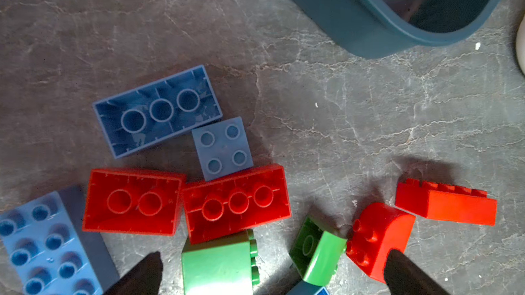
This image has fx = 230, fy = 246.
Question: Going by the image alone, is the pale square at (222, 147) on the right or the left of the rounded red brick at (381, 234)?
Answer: Left.

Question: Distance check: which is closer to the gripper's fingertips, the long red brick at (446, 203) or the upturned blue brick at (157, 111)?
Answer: The upturned blue brick.

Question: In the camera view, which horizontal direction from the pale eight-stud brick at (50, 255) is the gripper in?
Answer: Right.

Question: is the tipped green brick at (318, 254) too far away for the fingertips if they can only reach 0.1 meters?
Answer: No.

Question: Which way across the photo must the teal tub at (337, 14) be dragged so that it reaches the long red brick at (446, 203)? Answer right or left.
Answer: Right.

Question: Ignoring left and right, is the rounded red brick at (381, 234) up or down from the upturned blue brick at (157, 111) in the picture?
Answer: Down.

